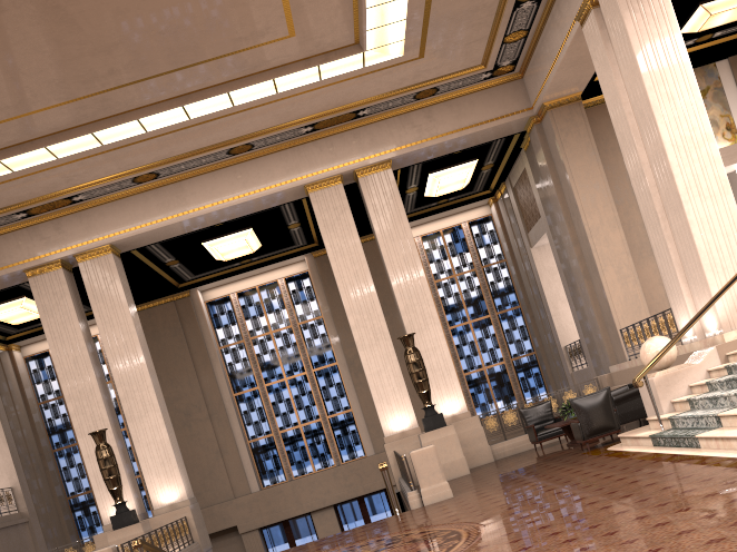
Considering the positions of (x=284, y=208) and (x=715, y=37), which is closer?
(x=715, y=37)

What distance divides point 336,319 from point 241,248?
405 cm

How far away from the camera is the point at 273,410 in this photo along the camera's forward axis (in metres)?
26.6

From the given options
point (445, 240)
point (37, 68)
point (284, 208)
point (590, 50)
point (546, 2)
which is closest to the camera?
point (37, 68)

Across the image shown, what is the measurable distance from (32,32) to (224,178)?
22.5ft

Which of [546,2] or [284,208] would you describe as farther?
[284,208]

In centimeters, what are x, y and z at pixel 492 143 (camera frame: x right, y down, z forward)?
(272, -287, 2190)

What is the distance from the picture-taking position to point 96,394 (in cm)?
1936

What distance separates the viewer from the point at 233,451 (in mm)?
25809

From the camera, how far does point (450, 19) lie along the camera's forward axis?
1671 cm

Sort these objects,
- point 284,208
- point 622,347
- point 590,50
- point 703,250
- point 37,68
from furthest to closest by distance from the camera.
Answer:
point 284,208
point 622,347
point 590,50
point 37,68
point 703,250

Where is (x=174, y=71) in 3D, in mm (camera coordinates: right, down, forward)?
(-2971, -3090, 15723)

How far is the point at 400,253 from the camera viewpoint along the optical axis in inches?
779

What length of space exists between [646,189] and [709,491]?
311 inches

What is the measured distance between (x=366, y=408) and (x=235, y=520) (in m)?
4.52

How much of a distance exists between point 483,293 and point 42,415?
12.4 meters

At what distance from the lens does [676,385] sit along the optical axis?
42.3 feet

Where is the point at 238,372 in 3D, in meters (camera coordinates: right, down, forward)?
(-3.54, 2.63, 26.76)

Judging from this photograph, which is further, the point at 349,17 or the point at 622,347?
the point at 622,347

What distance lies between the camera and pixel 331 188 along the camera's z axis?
2001cm

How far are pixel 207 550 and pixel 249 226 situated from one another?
7403mm

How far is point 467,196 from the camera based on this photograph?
26.5 meters

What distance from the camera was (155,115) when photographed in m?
16.8
